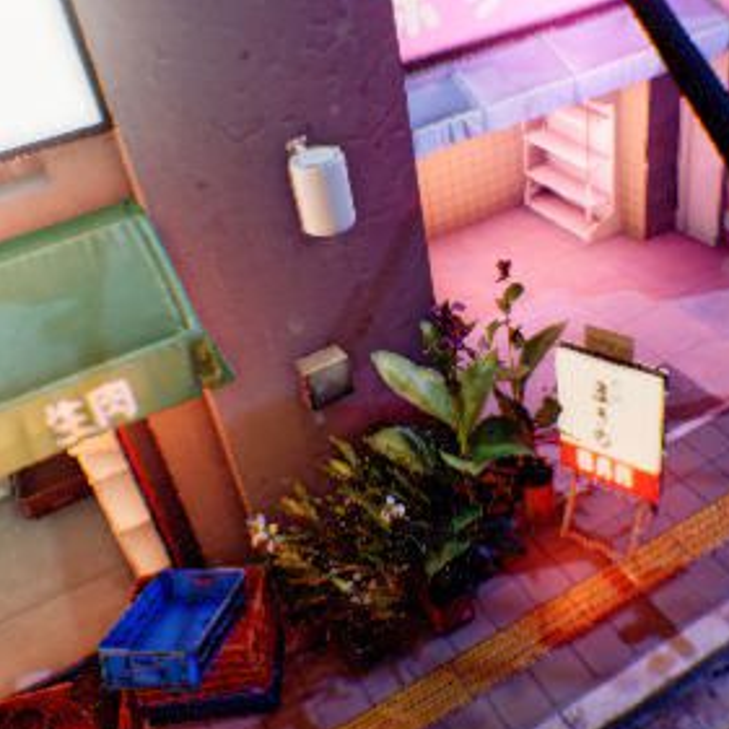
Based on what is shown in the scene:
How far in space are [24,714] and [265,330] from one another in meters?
3.21

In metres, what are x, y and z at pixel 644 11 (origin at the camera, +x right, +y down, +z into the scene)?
(0.34, -0.43, 0.96)

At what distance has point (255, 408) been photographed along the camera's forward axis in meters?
5.43

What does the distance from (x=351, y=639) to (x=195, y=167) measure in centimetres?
352

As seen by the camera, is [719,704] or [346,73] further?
[719,704]

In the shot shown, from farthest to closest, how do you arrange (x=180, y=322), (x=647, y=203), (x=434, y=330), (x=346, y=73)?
1. (x=647, y=203)
2. (x=434, y=330)
3. (x=346, y=73)
4. (x=180, y=322)

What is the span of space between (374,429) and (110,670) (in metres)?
2.23

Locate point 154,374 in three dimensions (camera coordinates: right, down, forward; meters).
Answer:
(-1.01, 0.03, 4.12)

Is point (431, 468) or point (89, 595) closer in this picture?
point (431, 468)

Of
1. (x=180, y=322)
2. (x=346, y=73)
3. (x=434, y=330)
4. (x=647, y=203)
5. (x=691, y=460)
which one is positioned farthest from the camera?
(x=647, y=203)

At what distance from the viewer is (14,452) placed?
4.01 m

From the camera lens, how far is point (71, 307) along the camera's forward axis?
4.26 meters

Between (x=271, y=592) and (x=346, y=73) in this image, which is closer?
(x=346, y=73)

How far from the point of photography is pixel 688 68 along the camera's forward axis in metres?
0.87

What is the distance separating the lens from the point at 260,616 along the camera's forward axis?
591 centimetres

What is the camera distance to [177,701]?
6.01 meters

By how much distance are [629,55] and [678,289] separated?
2.76 metres

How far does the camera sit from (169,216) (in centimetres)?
450

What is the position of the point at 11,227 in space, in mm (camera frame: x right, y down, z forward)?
(-1859, -750, 4459)

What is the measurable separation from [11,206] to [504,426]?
3.50 metres

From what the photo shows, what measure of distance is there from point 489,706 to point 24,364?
3.79m

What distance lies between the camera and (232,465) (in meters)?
5.93

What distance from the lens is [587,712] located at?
5.65 m
